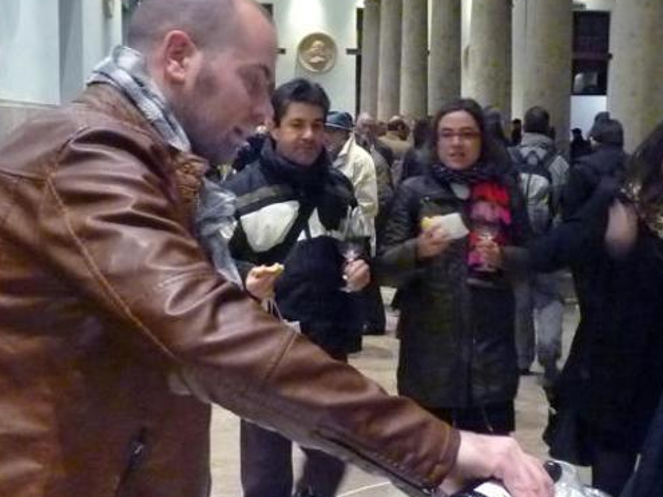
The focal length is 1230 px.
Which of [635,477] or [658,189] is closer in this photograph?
[635,477]

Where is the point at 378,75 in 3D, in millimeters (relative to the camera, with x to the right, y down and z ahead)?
(1132, -4120, 29188)

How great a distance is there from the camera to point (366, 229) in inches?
190

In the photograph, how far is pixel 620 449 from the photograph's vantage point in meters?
4.40

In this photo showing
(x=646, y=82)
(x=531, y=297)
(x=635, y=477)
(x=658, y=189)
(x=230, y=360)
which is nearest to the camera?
(x=230, y=360)

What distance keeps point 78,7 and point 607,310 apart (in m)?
9.88

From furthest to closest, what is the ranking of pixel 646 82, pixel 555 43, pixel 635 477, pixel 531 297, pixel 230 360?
pixel 555 43 > pixel 646 82 > pixel 531 297 > pixel 635 477 > pixel 230 360

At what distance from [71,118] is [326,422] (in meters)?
0.55

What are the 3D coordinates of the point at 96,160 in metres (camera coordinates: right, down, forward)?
(-0.31, -0.12, 1.64)

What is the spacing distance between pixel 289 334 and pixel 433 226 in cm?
307

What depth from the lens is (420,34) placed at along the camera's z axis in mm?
23297

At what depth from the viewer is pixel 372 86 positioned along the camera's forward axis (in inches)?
1239

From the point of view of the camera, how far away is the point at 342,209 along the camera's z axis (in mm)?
4674

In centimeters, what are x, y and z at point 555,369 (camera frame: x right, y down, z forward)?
(139, 75, 756)

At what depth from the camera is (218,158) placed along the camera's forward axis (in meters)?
1.92

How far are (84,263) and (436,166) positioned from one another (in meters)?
3.43

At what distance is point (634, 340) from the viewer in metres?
4.30

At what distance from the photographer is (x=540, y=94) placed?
1494cm

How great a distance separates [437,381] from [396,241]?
0.58 metres

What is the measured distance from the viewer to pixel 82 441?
168 centimetres

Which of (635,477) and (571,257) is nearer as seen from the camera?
(635,477)

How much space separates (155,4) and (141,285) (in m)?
0.50

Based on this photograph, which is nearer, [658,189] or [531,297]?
[658,189]
